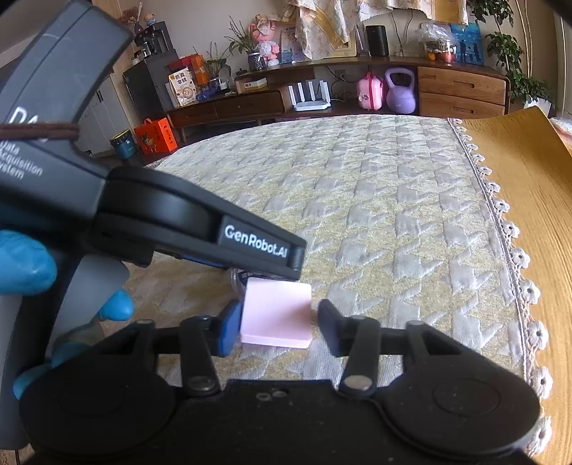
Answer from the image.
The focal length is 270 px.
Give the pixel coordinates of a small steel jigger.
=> small steel jigger not found
